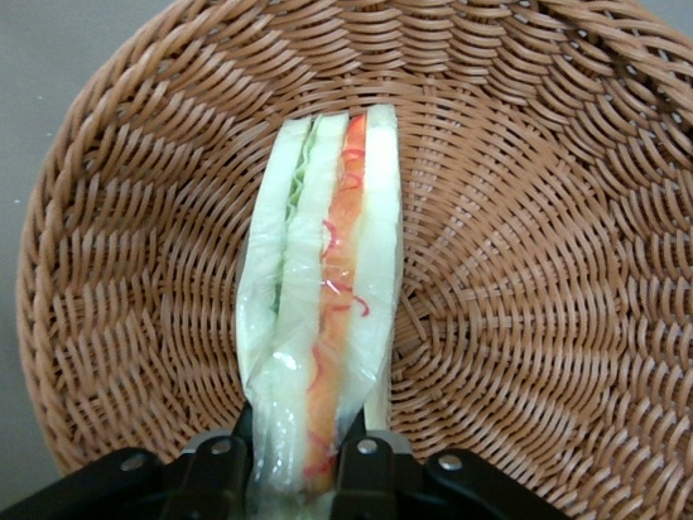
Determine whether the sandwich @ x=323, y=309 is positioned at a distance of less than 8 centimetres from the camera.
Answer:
no
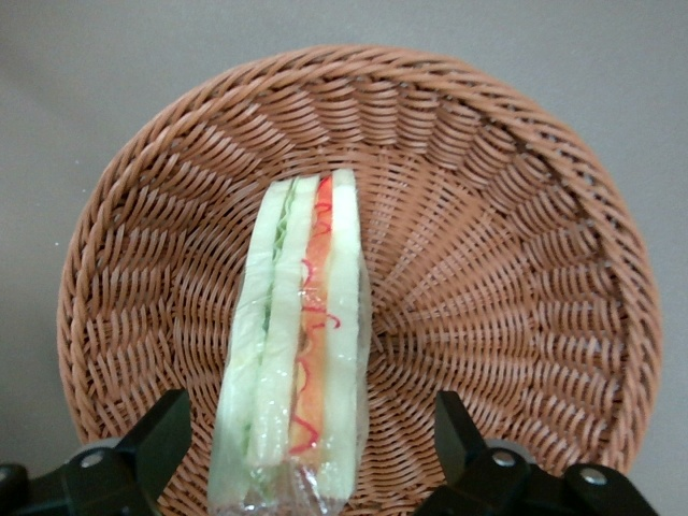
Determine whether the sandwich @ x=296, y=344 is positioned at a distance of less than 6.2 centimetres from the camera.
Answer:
no
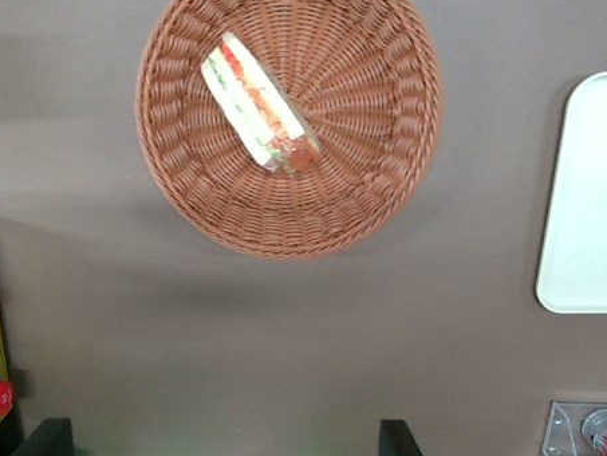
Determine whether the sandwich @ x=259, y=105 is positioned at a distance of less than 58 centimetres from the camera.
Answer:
yes
